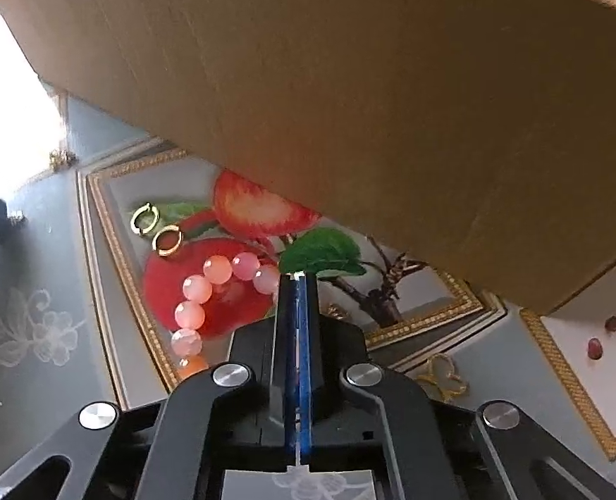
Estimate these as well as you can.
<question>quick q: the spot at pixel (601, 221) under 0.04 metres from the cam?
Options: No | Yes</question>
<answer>No</answer>
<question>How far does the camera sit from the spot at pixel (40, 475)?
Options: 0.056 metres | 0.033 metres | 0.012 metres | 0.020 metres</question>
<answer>0.056 metres</answer>
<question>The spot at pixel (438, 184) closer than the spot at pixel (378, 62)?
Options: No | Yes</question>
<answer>No</answer>
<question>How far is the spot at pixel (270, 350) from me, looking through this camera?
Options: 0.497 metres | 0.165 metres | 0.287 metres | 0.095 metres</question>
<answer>0.095 metres</answer>
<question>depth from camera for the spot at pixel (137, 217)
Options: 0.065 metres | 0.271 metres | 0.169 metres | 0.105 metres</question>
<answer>0.169 metres</answer>
